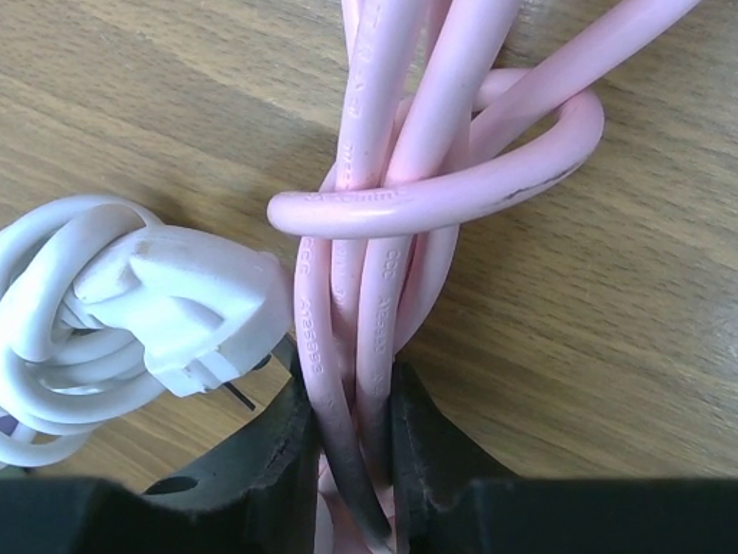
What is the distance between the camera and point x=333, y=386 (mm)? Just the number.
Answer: 113
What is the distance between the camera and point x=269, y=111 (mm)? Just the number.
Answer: 144
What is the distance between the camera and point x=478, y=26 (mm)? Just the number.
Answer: 79
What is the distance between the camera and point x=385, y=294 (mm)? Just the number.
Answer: 106
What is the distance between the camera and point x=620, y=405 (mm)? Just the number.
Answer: 135
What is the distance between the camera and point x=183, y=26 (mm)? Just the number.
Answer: 145
